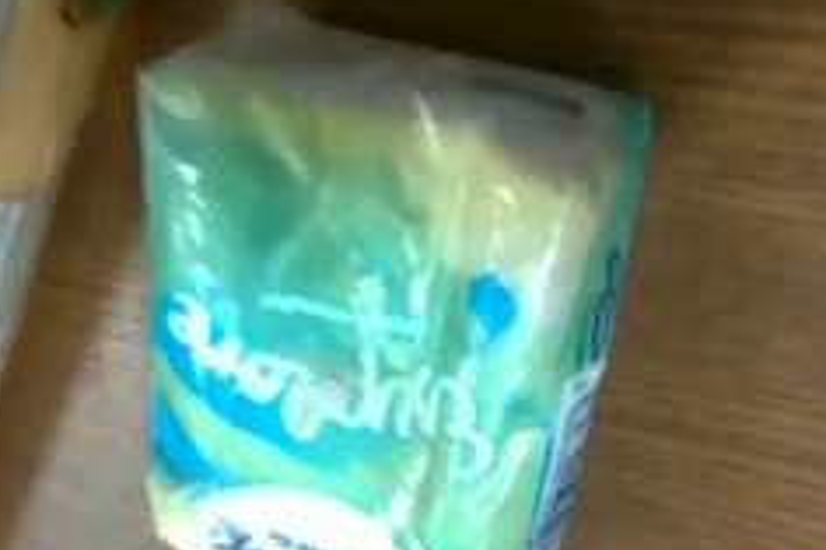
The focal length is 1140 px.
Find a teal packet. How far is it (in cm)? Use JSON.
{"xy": [386, 183], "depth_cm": 11.8}
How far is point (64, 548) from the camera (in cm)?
21.3
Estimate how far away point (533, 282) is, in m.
0.116
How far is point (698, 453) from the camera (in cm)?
14.7
